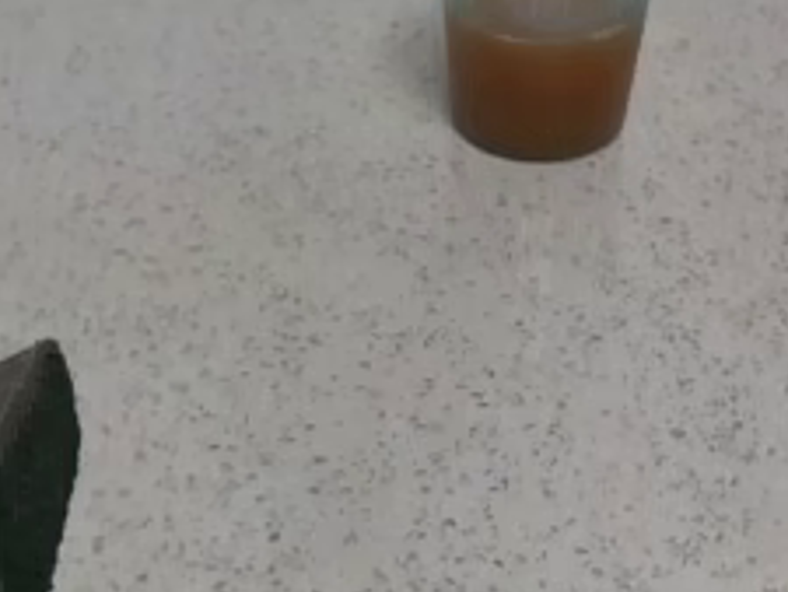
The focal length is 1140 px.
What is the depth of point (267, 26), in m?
0.525
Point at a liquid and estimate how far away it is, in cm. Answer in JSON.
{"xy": [541, 26], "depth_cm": 39.5}
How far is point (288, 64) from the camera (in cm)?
50.1
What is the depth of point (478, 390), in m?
0.358
